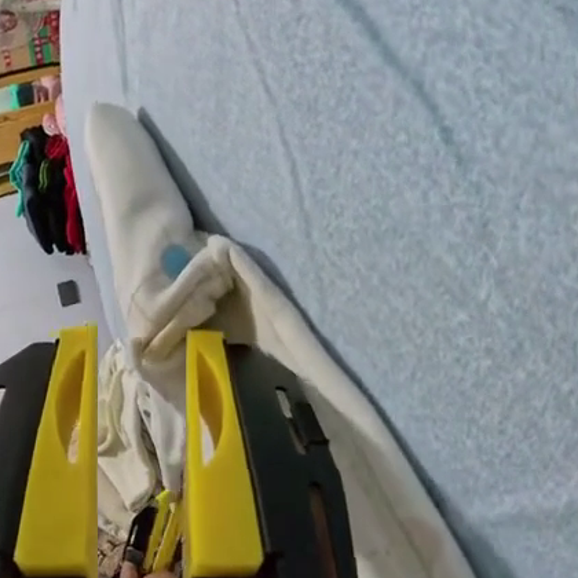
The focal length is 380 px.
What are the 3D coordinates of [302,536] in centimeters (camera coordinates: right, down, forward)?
(0.6, 4.5, 6.4)

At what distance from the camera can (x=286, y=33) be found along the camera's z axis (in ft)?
0.358

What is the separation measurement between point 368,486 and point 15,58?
248.8 centimetres

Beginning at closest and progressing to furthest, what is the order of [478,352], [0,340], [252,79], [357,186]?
1. [478,352]
2. [357,186]
3. [252,79]
4. [0,340]

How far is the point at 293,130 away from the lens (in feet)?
0.402

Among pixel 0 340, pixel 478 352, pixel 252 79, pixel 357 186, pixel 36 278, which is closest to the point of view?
pixel 478 352

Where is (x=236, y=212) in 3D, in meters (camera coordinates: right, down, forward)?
(-0.022, -0.034, 0.171)

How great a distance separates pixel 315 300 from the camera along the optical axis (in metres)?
0.137

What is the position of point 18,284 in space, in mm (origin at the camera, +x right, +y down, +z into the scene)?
(-1181, -59, 1419)

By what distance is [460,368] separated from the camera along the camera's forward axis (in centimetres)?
9.0

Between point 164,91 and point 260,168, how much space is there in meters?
0.100

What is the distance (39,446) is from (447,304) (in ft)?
0.317

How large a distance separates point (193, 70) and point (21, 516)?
0.600ft

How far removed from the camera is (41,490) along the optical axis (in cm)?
5.4

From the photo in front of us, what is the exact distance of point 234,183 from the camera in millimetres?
165

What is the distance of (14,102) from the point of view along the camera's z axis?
1800 millimetres

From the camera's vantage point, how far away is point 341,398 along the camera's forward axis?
12.5 cm

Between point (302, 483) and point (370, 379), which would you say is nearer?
point (302, 483)

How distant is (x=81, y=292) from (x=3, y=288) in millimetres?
386

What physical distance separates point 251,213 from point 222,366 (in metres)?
0.079

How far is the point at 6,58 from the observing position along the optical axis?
5.108 feet

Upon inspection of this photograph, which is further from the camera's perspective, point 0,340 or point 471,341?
point 0,340

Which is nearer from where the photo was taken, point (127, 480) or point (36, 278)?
point (127, 480)
